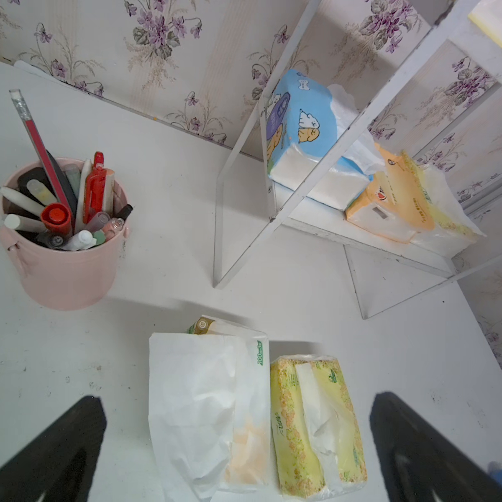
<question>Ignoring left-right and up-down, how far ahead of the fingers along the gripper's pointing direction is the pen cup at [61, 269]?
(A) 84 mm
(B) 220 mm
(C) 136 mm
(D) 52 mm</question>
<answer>(C)</answer>
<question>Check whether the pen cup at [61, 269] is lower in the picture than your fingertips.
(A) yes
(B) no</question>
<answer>(B)</answer>
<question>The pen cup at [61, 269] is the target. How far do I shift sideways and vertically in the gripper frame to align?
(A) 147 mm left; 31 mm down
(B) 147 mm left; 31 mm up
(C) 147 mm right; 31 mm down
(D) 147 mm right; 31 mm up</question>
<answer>(A)</answer>
